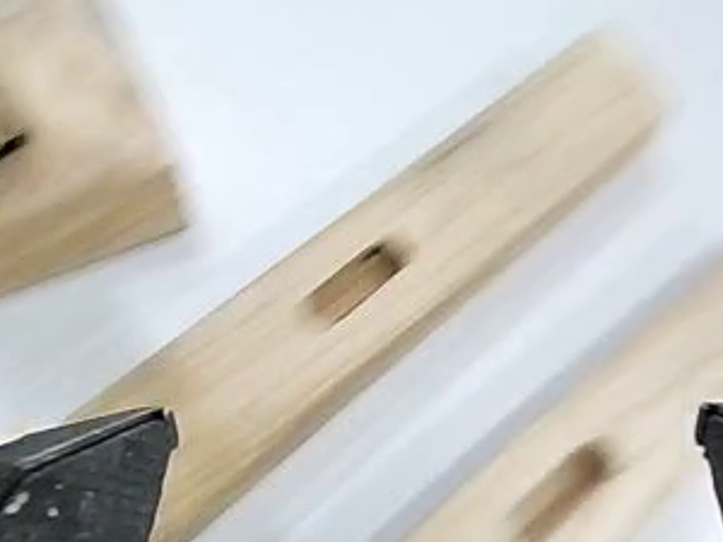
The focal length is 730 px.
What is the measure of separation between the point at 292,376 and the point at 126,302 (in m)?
0.062

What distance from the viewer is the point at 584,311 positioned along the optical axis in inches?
8.38

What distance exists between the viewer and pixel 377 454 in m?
0.191

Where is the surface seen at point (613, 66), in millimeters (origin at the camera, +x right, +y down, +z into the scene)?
(77, -62, 228)

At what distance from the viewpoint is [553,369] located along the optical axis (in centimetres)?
20.3

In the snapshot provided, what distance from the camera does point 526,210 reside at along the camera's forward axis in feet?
0.668

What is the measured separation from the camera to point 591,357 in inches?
8.08

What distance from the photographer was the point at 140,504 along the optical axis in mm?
94

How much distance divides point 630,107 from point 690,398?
92mm

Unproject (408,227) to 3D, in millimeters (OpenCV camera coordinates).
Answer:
(13, -11, 200)

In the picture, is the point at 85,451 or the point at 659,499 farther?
the point at 659,499

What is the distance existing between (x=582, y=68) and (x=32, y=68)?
154 mm

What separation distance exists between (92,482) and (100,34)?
169 mm

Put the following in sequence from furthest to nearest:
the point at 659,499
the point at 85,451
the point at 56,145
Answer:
the point at 56,145 > the point at 659,499 > the point at 85,451

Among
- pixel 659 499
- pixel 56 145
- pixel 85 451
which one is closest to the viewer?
pixel 85 451

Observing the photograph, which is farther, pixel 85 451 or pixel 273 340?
pixel 273 340

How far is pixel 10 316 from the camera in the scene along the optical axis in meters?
0.211

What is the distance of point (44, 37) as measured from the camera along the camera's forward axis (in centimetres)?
22.1

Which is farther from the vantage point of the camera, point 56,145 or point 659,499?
point 56,145

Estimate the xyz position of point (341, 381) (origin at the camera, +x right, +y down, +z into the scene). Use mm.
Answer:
(-5, 27, 178)

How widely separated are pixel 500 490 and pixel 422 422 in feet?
0.125

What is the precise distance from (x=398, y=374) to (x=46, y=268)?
0.329 ft

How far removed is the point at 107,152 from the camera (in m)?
0.205
